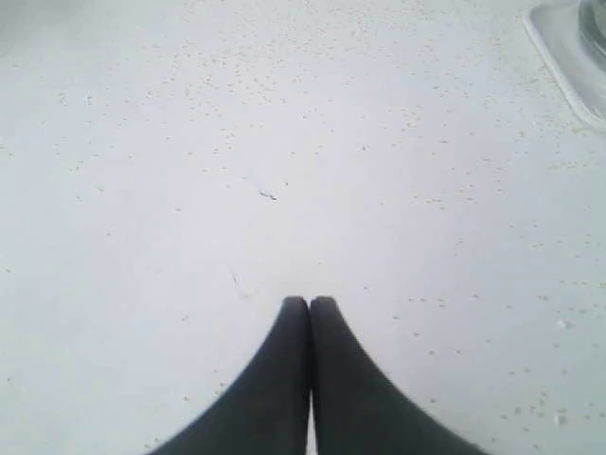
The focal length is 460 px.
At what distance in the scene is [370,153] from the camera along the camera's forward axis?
0.342 meters

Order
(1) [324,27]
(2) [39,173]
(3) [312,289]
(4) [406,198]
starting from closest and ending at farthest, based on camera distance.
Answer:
(3) [312,289] → (4) [406,198] → (2) [39,173] → (1) [324,27]

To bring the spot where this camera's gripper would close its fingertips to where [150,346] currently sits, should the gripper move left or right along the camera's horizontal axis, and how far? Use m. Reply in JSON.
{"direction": "left", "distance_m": 0.083}

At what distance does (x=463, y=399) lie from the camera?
0.217 meters

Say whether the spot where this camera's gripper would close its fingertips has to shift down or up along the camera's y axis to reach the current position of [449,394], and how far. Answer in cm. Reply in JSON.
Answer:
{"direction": "down", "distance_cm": 5.6}

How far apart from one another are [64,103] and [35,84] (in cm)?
5.8

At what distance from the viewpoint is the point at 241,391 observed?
75 millimetres

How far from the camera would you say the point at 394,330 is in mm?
244

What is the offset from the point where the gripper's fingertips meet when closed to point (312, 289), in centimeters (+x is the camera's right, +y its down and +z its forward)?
(0.5, 1.6, 14.7)

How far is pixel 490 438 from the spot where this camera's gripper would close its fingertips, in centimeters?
13.6

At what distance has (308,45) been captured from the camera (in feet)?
1.504

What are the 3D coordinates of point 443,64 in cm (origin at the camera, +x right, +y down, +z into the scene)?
(12.4, -12.3, 40.9)

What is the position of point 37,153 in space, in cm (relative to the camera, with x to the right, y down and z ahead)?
(-21.8, -4.4, 38.8)

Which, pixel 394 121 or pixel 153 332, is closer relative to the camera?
pixel 153 332

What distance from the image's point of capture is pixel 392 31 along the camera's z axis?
0.457 m

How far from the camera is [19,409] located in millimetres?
237

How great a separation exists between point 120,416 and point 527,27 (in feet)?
1.421

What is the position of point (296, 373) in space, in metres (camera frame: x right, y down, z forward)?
(-0.001, 0.029, 0.081)

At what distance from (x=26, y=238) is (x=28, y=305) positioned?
60mm

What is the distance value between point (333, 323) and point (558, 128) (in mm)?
307

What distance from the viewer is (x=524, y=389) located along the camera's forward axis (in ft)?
0.714

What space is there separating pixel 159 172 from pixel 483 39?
1.015 feet

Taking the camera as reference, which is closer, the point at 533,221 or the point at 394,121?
the point at 533,221

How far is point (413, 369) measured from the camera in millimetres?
229

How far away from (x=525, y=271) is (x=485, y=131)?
0.124 m

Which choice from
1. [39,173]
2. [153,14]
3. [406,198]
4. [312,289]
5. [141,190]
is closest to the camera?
[312,289]

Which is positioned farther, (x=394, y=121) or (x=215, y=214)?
(x=394, y=121)
